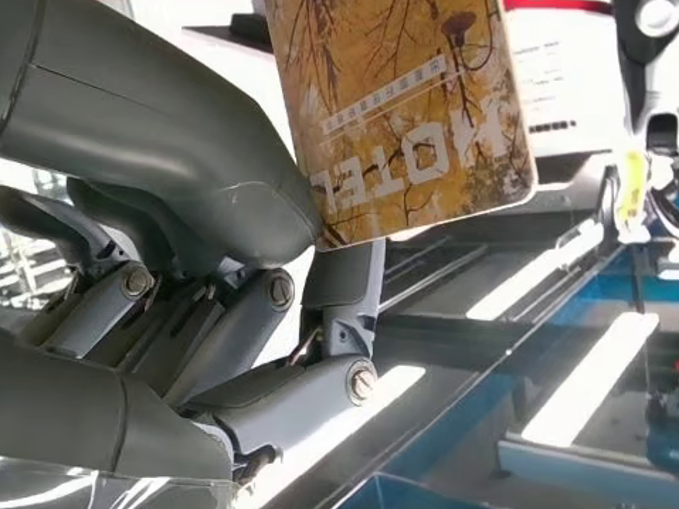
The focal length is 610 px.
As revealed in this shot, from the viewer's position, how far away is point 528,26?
7.764 meters

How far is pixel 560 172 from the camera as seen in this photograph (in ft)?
26.165

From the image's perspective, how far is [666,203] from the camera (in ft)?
6.242

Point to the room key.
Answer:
[399,63]

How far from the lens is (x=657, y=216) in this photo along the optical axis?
1.937 meters

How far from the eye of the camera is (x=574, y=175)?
7864mm
